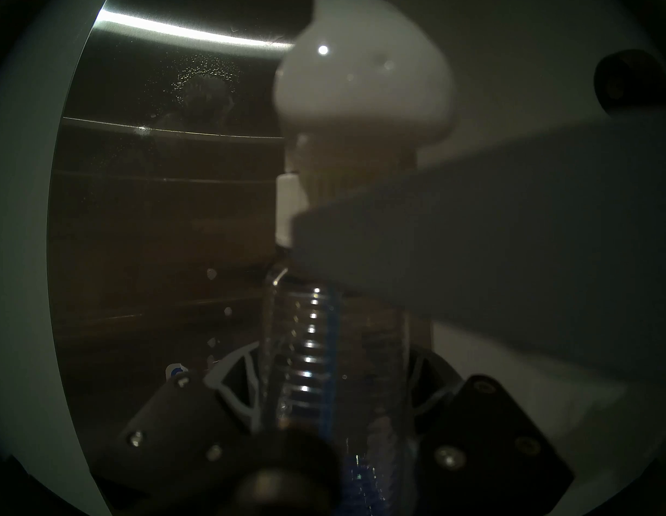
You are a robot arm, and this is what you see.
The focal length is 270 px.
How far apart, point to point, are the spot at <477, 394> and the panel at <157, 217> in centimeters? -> 20.2 centimetres
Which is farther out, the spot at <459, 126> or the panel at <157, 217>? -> the spot at <459, 126>
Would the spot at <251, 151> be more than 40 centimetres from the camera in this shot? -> no
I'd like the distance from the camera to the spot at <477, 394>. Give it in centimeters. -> 7.2 centimetres
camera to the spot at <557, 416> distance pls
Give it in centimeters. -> 33.9 centimetres
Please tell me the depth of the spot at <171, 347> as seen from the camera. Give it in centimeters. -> 16.8 centimetres
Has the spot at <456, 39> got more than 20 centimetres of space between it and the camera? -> yes
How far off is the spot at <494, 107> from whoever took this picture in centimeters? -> 40.9 centimetres
